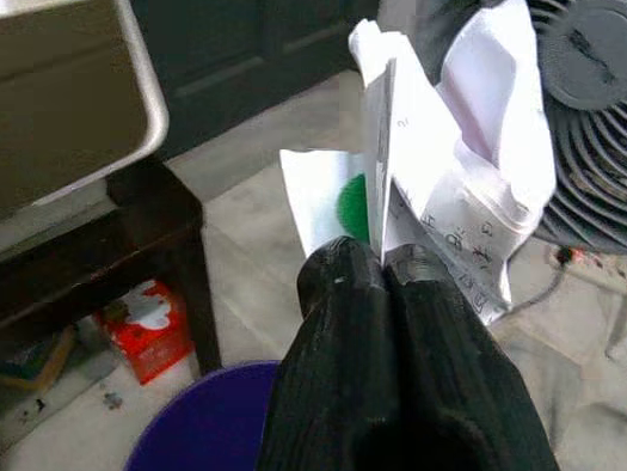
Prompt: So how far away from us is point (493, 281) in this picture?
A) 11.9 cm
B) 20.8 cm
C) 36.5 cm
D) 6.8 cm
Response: A

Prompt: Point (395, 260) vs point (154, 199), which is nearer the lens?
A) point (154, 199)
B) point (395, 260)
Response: B

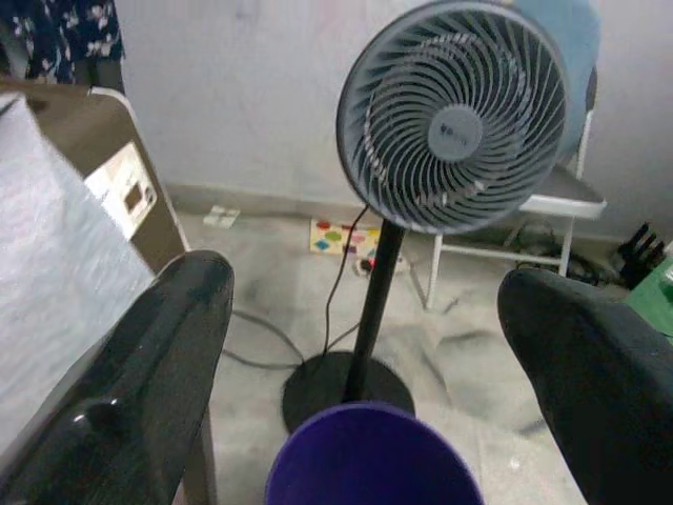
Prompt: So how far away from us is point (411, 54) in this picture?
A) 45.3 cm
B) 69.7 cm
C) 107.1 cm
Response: A

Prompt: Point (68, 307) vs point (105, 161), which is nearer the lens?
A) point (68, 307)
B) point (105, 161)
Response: A

